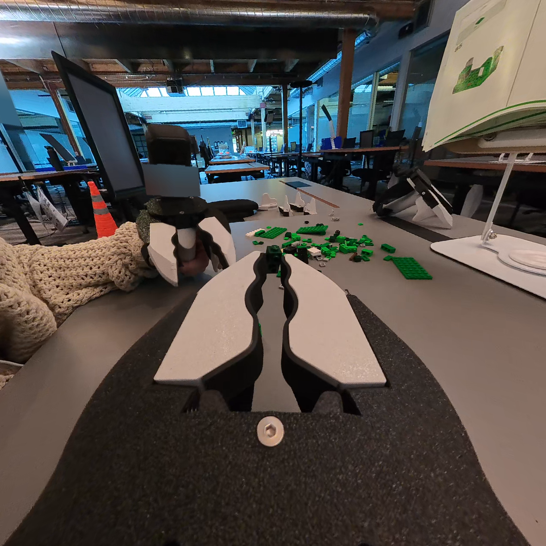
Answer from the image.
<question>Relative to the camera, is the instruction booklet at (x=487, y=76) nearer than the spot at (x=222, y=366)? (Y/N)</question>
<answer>N</answer>
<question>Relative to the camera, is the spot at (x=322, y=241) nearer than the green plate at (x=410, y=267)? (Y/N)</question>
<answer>N</answer>
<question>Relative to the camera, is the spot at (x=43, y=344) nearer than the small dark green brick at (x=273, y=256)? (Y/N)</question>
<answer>N</answer>
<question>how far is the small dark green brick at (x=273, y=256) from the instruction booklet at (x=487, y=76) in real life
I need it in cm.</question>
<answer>Best guess: 36.5 centimetres.</answer>
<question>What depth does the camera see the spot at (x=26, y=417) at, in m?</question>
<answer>0.172 metres from the camera.</answer>
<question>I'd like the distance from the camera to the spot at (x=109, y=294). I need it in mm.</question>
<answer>About 318 millimetres.</answer>
